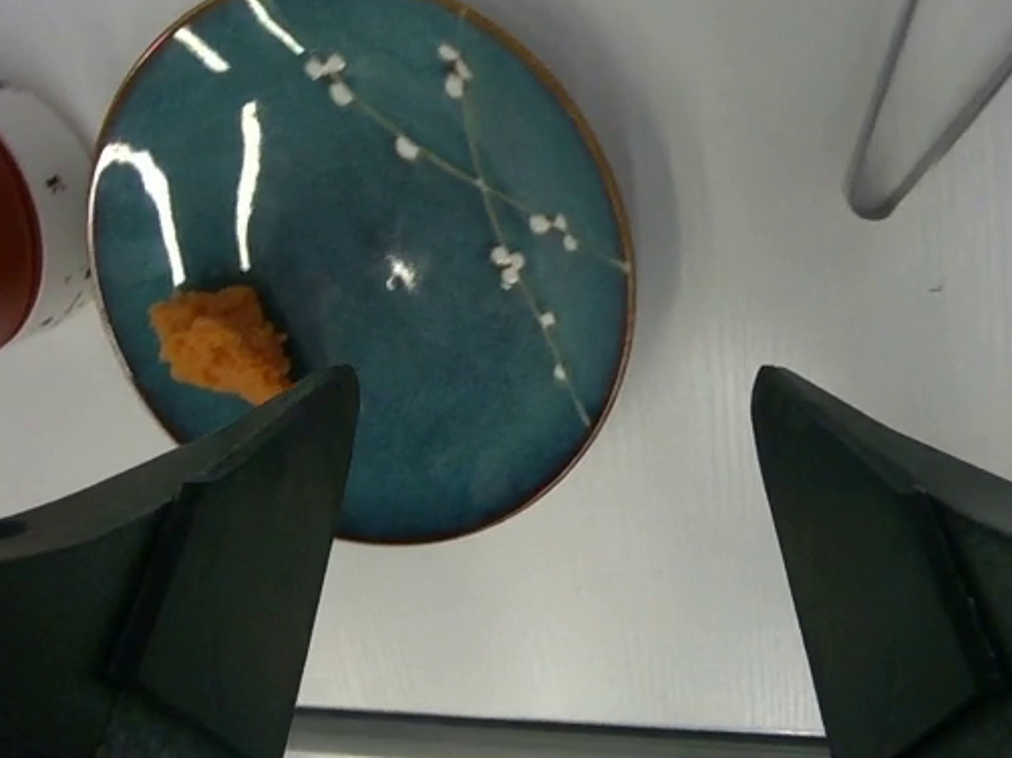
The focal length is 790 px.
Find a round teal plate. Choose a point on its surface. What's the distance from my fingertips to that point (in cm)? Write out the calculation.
Where the fingertips would meet: at (552, 387), depth ~ 14.9 cm
Round teal plate: at (336, 143), depth ~ 29.6 cm
Forward = object depth - fingertip depth = 29.6 - 14.9 = 14.7 cm
Right of the fingertips ~ -8.3 cm
Down from the fingertips ~ -7.2 cm
Straight-line distance = sqrt(forward**2 + right**2 + down**2) = sqrt(14.7**2 + (-8.3)**2 + (-7.2)**2) = 18.4 cm
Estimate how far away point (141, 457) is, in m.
0.37
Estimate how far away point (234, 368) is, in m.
0.29
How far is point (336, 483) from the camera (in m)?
0.14
